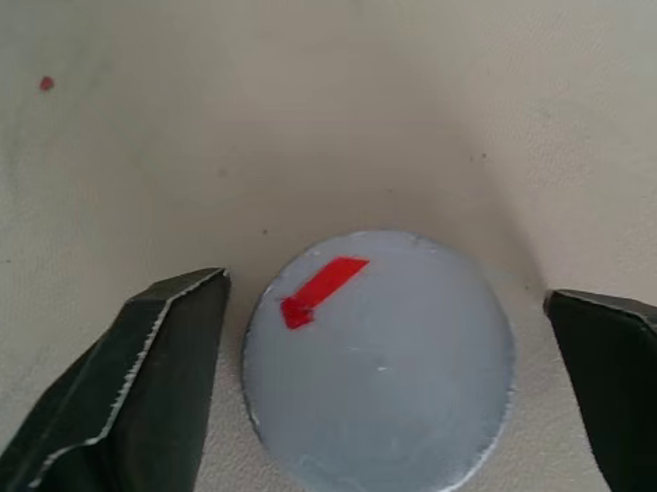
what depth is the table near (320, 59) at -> Measured from the camera, the table near (320, 59) is 11.7 cm away.
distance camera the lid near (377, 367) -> Measured from the camera, the lid near (377, 367) is 8.8 cm away.
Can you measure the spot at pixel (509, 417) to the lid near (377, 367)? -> Straight-line distance, the spot at pixel (509, 417) to the lid near (377, 367): 3.3 cm.
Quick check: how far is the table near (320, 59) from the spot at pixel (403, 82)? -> From the table near (320, 59) to the spot at pixel (403, 82) it is 1.8 cm.
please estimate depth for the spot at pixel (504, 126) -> The estimated depth of the spot at pixel (504, 126) from the camera is 11.6 cm.
